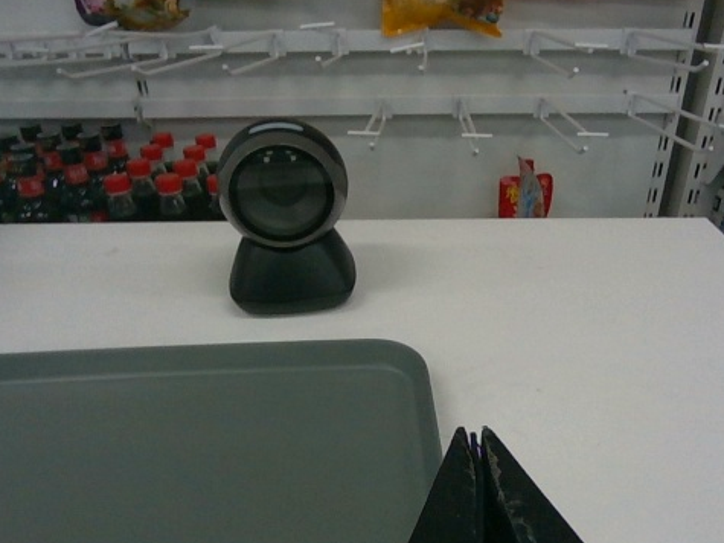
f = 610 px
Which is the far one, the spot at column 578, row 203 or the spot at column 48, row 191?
spot at column 578, row 203
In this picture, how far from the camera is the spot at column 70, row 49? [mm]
1030
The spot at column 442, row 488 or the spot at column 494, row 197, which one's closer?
spot at column 442, row 488
